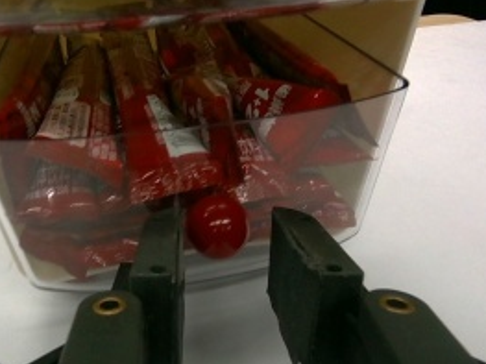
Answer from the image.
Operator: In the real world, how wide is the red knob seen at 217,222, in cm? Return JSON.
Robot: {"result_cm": 1.5}
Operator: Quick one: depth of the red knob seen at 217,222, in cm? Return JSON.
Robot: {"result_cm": 9.0}
